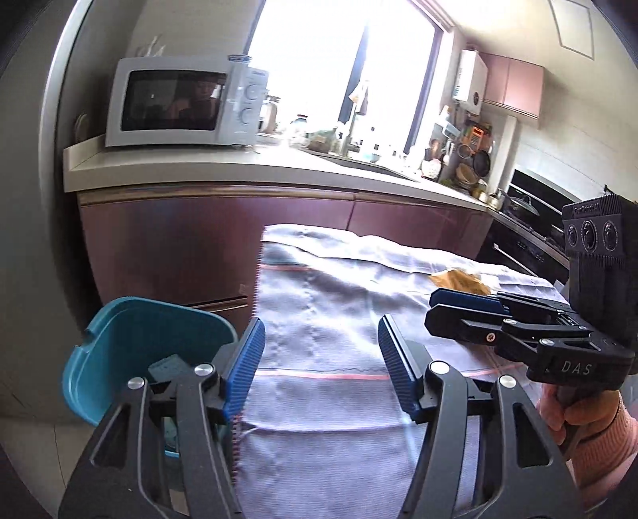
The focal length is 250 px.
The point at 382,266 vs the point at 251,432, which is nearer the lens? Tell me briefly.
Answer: The point at 251,432 is nearer the lens.
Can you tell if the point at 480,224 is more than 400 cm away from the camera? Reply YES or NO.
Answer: NO
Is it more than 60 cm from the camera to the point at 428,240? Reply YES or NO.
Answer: YES
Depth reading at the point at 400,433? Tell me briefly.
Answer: Depth: 15.1 cm.
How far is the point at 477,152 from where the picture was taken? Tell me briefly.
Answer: Somewhere near 179.3 cm.
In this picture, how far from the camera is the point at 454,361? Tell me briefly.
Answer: It's 23.4 cm away.
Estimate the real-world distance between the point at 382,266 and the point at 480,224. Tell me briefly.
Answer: Straight line: 160.7 cm.
